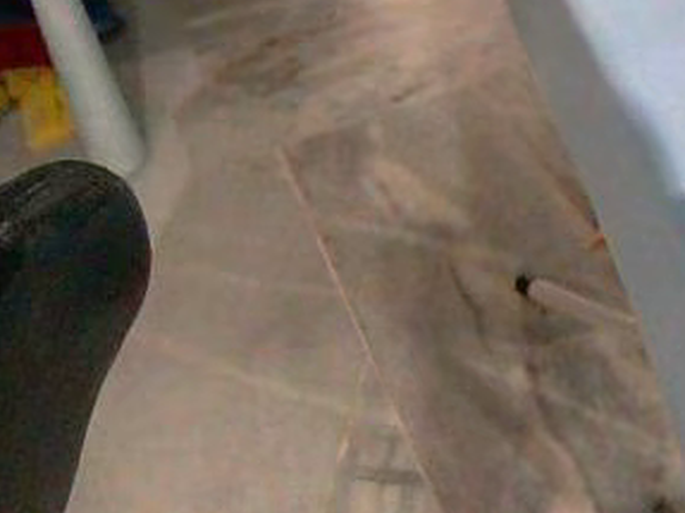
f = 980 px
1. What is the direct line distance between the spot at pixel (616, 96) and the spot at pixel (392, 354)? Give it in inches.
They're about 33.9in apart.
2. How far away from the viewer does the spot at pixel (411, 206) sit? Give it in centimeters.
Close to 116.1cm.
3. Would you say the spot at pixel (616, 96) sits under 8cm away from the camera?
no
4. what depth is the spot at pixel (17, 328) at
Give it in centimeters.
The camera is 7.4cm from the spot at pixel (17, 328).
